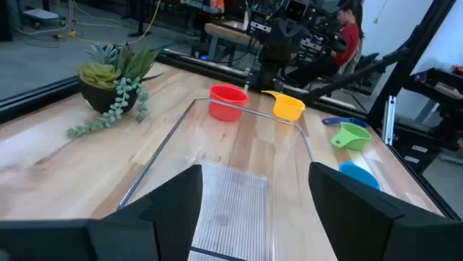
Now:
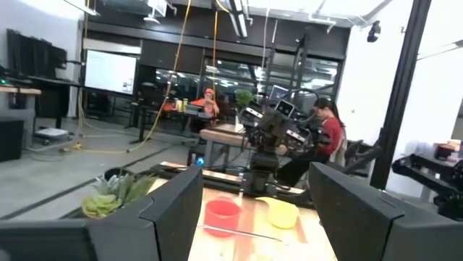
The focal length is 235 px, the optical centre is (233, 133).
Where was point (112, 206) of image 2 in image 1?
[111, 75]
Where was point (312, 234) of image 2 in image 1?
[315, 131]
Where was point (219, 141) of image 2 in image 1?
[225, 39]
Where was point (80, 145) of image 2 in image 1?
[75, 33]
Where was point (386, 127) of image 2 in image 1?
[422, 27]
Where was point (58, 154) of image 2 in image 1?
[53, 41]
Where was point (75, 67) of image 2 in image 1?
out of view
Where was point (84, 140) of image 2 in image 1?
[78, 27]
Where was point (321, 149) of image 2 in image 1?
[332, 58]
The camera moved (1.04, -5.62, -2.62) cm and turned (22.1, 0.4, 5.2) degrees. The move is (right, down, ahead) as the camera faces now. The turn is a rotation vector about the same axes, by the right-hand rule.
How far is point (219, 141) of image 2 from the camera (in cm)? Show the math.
In image 1: (225, 39)
Lens distortion: small
With the camera's turn undone = (225, 39) rotated by (-22.1, -0.4, -5.2) degrees = (220, 135)
Parallax in y = 135 - 141 = -6 px, too small to triangulate
Depth by eye ≈ 198.6 cm
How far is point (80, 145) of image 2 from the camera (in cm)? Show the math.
In image 1: (75, 33)
Lens distortion: small
With the camera's turn undone = (75, 33) rotated by (-22.1, -0.4, -5.2) degrees = (80, 142)
Parallax in y = 142 - 145 = -3 px, too small to triangulate
Depth by eye ≈ 342.7 cm
